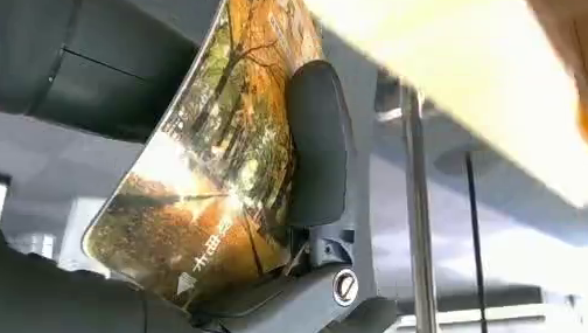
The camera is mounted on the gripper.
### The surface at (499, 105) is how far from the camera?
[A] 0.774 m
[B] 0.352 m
B

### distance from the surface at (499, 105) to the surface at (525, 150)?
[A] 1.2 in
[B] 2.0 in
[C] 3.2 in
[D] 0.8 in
C

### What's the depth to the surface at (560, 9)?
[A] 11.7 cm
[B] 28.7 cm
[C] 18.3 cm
A

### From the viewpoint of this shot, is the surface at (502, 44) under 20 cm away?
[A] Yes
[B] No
B

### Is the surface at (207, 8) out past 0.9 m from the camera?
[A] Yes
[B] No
A

